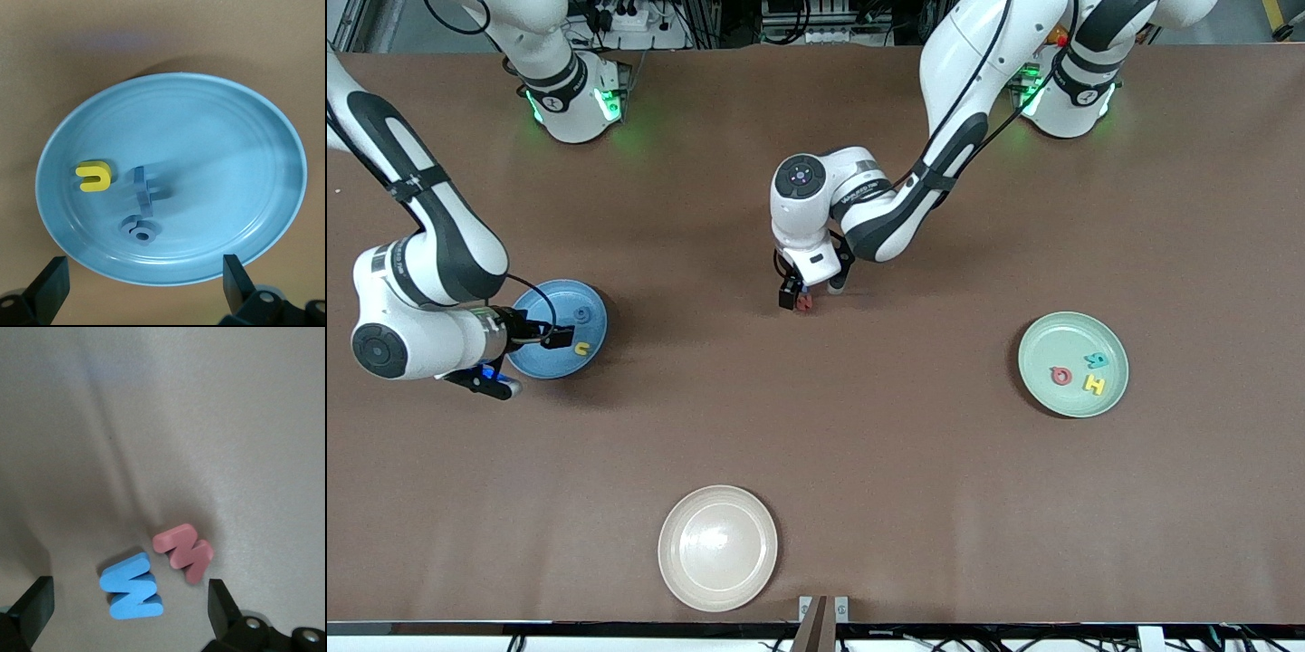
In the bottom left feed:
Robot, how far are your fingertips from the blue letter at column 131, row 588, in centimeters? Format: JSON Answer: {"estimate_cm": 1.8}
